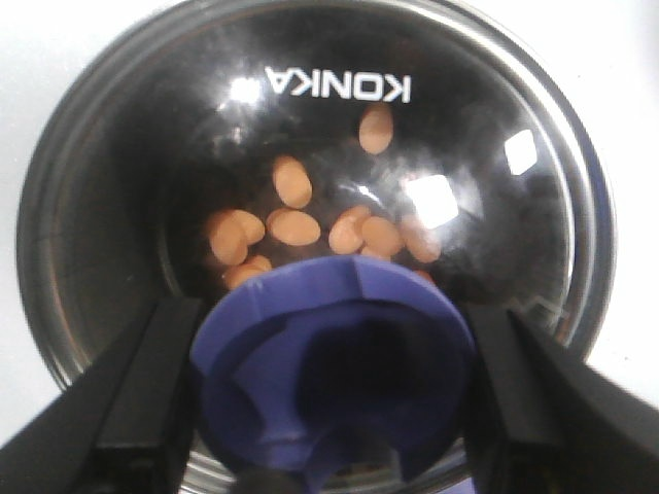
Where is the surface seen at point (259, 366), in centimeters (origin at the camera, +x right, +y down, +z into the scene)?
(-1.2, 2.4, 8.5)

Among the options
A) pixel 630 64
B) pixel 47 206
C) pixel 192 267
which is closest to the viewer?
pixel 47 206

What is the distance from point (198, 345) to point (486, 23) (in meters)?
0.118

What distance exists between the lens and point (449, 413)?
9.2 cm

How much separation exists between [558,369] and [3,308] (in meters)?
0.261

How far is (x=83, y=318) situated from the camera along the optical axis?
0.462ft

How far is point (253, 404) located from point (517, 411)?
4.3 cm

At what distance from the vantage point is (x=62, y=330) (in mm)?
136

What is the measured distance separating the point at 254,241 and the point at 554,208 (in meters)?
0.116

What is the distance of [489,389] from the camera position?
0.282 feet

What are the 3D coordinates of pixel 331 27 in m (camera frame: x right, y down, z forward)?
(0.000, -0.052, 0.133)

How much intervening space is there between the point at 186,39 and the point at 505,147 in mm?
92

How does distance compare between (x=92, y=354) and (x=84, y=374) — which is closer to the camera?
(x=84, y=374)

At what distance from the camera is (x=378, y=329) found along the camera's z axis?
0.280 feet

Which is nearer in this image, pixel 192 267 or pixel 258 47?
pixel 258 47

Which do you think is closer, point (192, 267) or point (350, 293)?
point (350, 293)

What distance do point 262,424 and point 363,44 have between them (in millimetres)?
98

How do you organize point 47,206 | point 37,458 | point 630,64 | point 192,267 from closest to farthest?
point 37,458
point 47,206
point 192,267
point 630,64

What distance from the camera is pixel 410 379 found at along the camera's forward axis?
0.091m

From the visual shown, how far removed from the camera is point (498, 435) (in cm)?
7.9

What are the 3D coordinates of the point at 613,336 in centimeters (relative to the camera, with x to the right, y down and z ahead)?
(15.2, 6.0, 27.3)

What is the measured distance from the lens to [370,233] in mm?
202

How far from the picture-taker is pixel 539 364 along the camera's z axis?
0.287ft
